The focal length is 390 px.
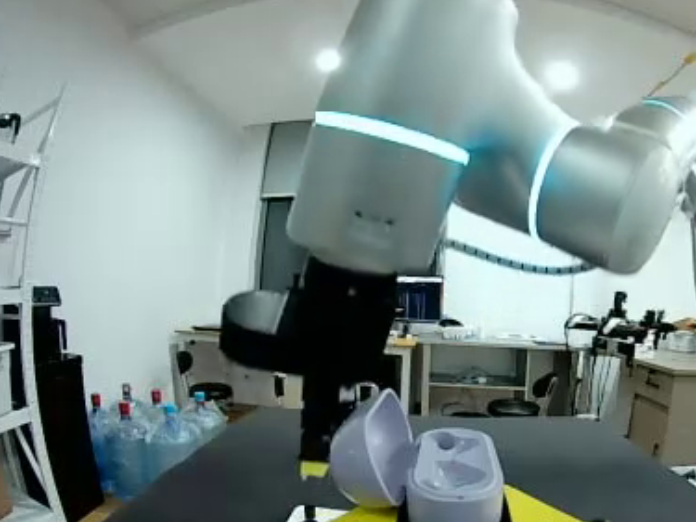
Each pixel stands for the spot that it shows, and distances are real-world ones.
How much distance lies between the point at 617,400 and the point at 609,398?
0.156 meters

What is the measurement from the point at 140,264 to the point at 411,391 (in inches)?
77.31

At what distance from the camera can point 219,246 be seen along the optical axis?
3151mm

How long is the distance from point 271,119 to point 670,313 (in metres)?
3.659

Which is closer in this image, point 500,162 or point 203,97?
point 500,162

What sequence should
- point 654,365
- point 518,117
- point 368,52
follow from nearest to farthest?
1. point 368,52
2. point 518,117
3. point 654,365

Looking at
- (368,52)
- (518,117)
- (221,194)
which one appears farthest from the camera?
(221,194)

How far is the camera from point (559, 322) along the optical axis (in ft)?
8.310

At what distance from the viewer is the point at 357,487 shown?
9.4cm

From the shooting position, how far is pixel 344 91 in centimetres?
20.1

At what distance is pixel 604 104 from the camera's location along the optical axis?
85.25 inches

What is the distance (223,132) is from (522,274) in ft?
8.750

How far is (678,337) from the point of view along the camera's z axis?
185.0 centimetres

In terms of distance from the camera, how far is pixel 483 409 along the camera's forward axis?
2.387 meters

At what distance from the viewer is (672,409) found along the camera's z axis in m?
1.189

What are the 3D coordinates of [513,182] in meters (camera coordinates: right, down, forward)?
(0.102, -0.053, 0.233)

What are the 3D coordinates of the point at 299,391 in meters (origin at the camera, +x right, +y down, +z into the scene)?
(-0.204, 0.497, 1.481)

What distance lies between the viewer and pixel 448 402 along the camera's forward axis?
8.137 ft

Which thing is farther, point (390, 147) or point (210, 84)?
point (210, 84)

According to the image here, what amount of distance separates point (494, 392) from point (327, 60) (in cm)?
251.2

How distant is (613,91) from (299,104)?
2.268 m

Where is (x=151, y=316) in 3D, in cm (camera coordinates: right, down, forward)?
(-131.3, 28.5, 233.2)

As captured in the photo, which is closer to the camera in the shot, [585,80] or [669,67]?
[669,67]
